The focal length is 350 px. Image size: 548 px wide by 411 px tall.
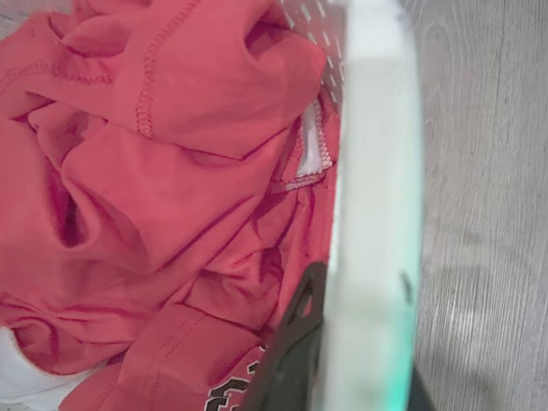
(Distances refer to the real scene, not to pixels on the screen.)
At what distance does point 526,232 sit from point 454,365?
15.7 cm

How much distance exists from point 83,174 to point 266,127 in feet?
0.247

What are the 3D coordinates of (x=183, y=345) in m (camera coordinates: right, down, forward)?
(-0.039, 0.061, 0.157)

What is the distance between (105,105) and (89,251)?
0.057 metres

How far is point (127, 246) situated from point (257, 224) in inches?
2.12

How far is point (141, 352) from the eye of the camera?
162 mm

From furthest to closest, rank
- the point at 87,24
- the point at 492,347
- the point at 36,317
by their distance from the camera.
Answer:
the point at 492,347
the point at 36,317
the point at 87,24

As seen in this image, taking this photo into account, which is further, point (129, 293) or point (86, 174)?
point (129, 293)

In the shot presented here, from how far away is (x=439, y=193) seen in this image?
13.56 inches

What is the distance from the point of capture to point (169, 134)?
0.407ft

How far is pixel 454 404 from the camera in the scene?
0.318 meters

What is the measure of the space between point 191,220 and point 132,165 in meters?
0.030

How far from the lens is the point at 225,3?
4.31 inches

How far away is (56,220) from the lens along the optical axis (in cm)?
15.8

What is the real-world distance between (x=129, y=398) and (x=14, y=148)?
0.120 m

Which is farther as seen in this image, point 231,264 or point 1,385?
point 1,385

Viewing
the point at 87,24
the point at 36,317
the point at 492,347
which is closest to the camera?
the point at 87,24

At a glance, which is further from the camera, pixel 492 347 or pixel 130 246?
pixel 492 347

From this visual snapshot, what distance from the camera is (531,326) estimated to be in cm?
31.1

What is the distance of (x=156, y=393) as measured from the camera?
0.161 meters

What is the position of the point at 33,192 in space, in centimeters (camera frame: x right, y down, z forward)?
(-9.8, -0.5, 15.8)

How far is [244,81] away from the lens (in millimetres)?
113

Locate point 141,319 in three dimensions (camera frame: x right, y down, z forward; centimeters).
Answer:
(-6.1, 5.3, 17.0)
